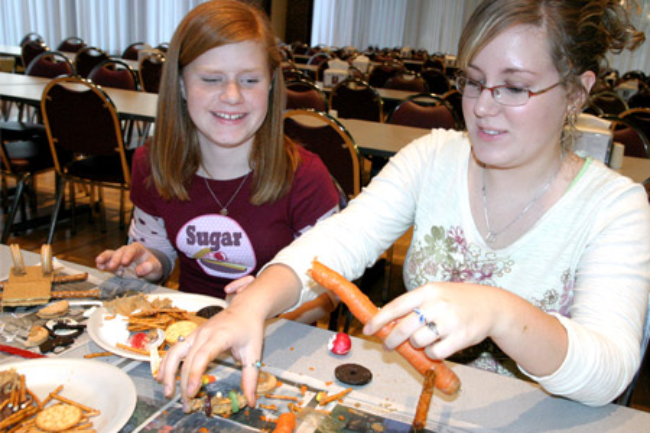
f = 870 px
How wide does the hand have to open to take the carrot seen at (369, 312)? about 25 mm
Quick question, how long is the white plate seen at (120, 322)? about 180 mm
Give an estimate of the overall length of the carrot seen at (369, 312). about 232 mm
